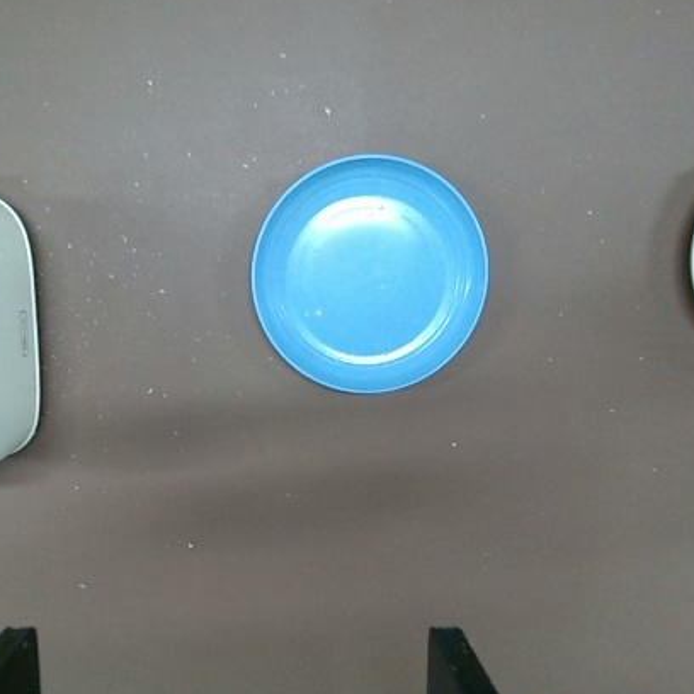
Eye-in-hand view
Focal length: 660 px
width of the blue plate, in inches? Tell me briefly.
My estimate is 8 in.
